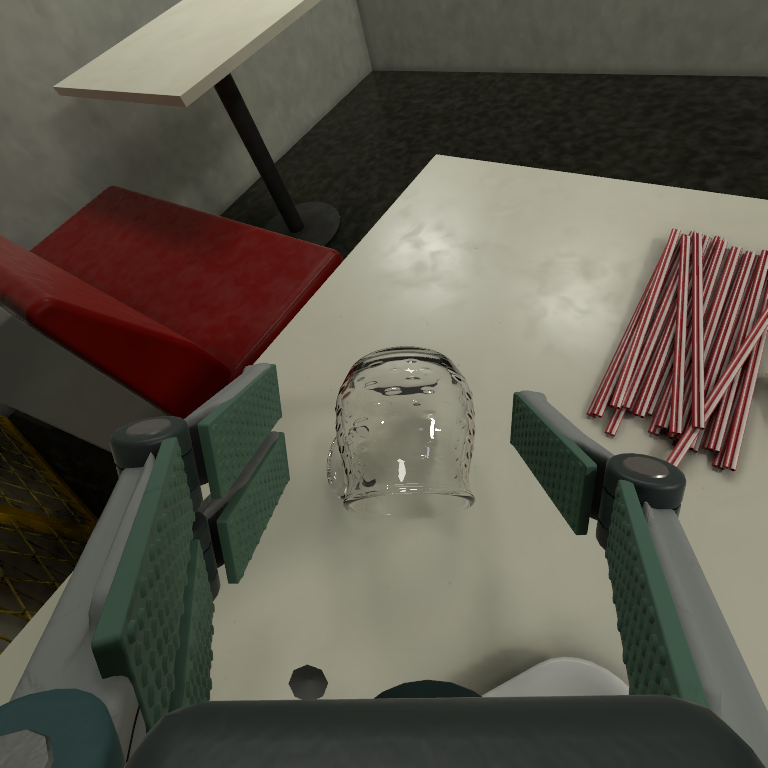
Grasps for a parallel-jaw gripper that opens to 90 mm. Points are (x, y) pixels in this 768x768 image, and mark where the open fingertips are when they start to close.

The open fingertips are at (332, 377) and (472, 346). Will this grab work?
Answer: No

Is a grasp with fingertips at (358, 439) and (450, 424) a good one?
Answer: No

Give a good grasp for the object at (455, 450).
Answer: [[325, 440], [487, 422]]

